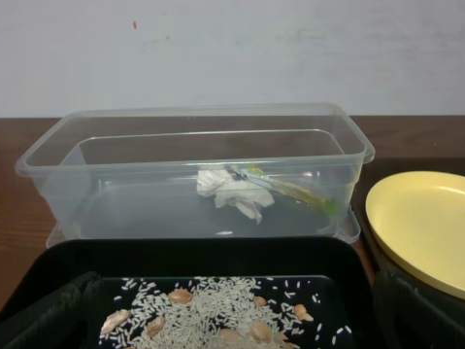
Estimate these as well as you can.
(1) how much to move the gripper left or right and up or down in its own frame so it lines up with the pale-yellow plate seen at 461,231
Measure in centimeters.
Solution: Right: 23.4 cm and down: 12.4 cm.
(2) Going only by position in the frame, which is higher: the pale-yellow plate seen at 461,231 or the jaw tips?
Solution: The pale-yellow plate seen at 461,231.
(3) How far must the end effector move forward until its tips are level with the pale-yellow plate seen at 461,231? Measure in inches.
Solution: Approximately 7.8 in.
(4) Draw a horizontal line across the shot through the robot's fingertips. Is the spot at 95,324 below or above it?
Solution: Below.
